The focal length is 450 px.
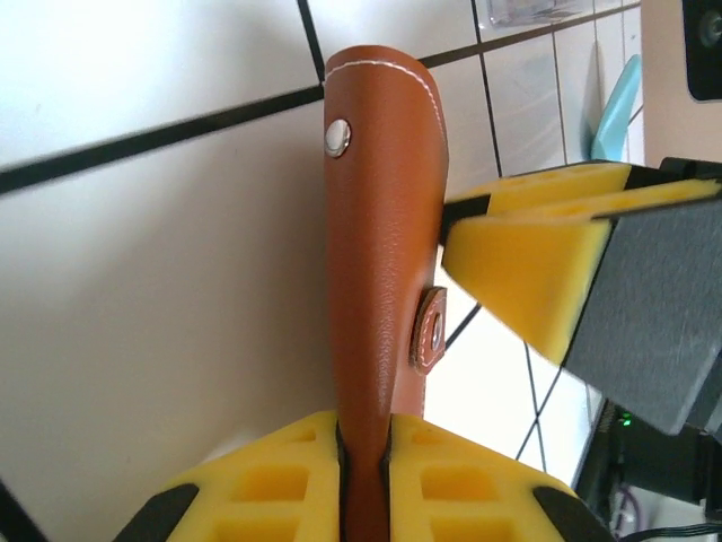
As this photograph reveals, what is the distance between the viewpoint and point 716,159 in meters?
0.51

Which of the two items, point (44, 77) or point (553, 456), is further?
point (553, 456)

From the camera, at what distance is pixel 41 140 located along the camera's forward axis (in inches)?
2.80

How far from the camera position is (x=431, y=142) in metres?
0.08

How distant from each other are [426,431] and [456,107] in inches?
5.21

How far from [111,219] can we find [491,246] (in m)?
0.08

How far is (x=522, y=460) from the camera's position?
0.809 ft

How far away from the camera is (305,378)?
118mm

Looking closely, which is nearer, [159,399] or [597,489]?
[159,399]

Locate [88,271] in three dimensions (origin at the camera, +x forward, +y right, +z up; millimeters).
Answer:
(77, -47, 0)

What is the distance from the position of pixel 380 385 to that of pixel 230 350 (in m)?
0.04

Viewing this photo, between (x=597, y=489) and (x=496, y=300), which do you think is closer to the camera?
(x=496, y=300)

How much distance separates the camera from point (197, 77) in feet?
0.30

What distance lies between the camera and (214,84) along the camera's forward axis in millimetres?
94

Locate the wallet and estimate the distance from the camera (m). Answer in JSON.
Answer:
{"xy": [384, 215], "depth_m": 0.075}

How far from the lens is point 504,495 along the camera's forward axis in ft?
0.20

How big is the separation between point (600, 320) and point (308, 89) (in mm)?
90

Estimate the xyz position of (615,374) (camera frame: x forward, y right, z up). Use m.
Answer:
(0.103, 0.060, -0.023)
